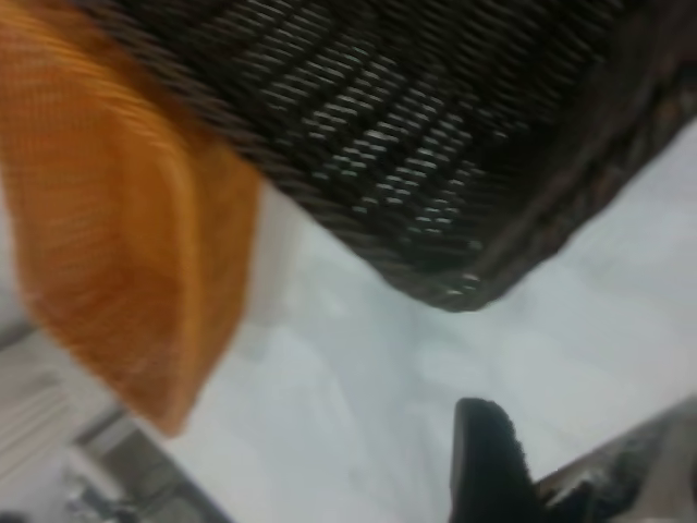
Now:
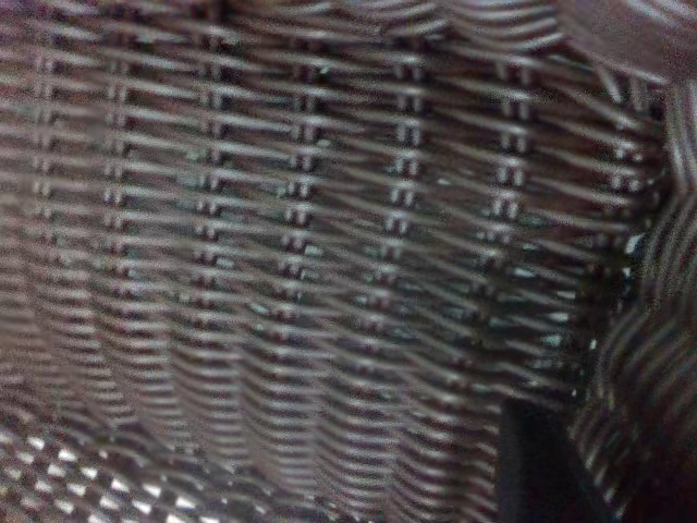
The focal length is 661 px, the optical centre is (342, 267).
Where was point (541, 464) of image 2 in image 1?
on the gripper
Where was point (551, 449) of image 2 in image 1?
on the gripper
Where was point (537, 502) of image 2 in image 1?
on the gripper
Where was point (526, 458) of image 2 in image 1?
on the gripper
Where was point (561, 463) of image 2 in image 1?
on the gripper
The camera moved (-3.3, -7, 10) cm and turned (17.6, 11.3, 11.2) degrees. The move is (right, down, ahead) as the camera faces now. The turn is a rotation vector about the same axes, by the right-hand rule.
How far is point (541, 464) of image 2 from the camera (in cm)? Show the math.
Same point in image 1: it moves with the camera, so can't triangulate
Depth by eye ≈ 9.9 cm
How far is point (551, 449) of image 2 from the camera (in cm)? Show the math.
Same point in image 1: it moves with the camera, so can't triangulate
Depth by eye ≈ 10.3 cm
